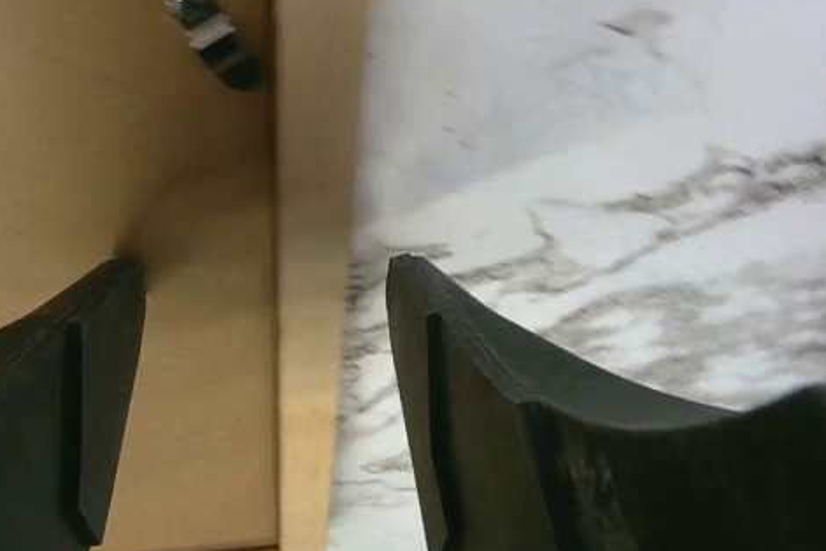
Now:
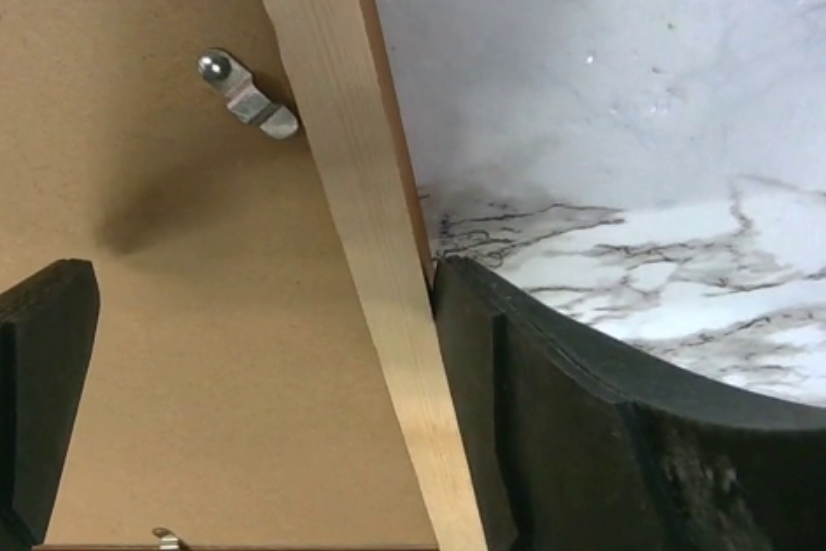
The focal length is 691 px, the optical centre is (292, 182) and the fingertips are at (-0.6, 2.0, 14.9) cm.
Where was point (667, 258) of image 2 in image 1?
[493, 277]
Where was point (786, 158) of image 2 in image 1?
[568, 182]
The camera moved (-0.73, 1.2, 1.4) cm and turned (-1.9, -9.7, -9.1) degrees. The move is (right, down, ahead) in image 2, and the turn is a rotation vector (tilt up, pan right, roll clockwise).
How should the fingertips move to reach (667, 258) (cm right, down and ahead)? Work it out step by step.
Match in image 1: (493, 277)
Lens distortion: small
Corrected for the turn = (493, 277) rotated by (1.9, 9.7, 9.1) degrees = (609, 301)
Disparity in x = 609 - 667 = -58 px
Pixels from centre = 609 - 292 = 317 px
Depth = (focal length * move right - pixels from centre * move ahead) / disparity = (691 * (-0.73) - 317 * 1.4) / (-58) = (-504.43 - 443.8) / (-58) = -948.23 / (-58) = 16.3 cm
Right of the camera = (x - centre x) * depth / focal length = (667 - 292) * 16.3 / 691 = 8.8 cm
Down from the camera = (y - centre y) * depth / focal length = (258 - 182) * 16.3 / 691 = 1.8 cm
From the fingertips = (right, down, depth) - fingertips = (8.8, 1.8, 16.3) - (-0.6, 2.0, 14.9) = (9.4, -0.2, 1.4) cm
Between the fingers? no
